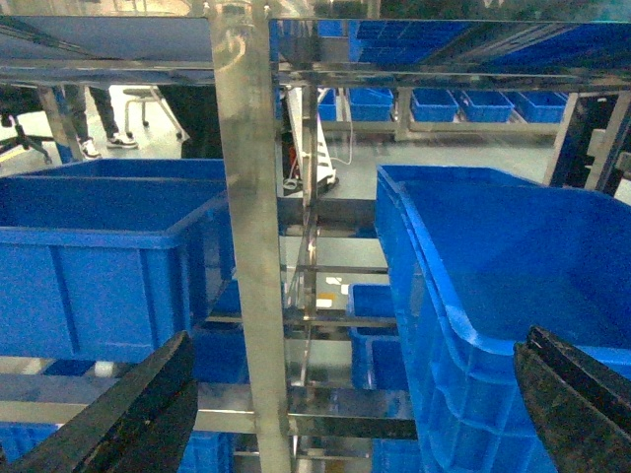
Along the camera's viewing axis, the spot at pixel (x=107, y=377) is 47.6 centimeters out.
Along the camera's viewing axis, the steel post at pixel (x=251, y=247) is 32.9 centimeters out.
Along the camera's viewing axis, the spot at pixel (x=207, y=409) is 43.9 centimeters out.
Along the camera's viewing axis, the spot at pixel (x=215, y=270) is 59.8 centimeters out.
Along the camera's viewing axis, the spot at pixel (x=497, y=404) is 28.8 centimeters out.
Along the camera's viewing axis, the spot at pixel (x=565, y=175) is 94.0 centimeters out.
